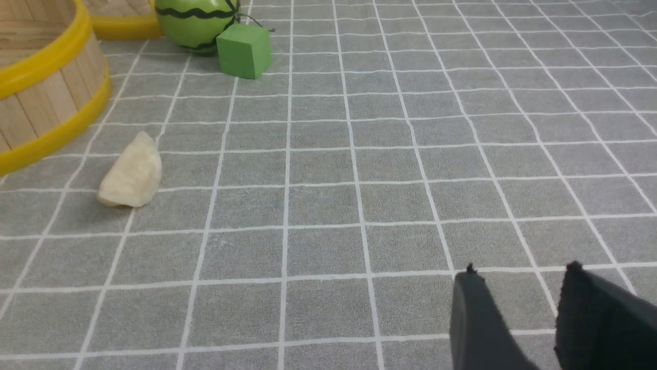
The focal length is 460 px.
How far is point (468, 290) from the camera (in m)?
0.099
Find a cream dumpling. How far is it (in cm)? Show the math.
Location: (130, 174)
Opposite edges: (115, 161), (156, 191)
Apparent size = sqrt((156 - 115)**2 + (191 - 161)**2) = 51 px
Physical size ~ 3.2 cm
Depth = focal length * physical size / apparent size = 460 * 3.2 / 51 = 28.9 cm
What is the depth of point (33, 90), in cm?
31.7
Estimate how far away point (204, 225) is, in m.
0.294
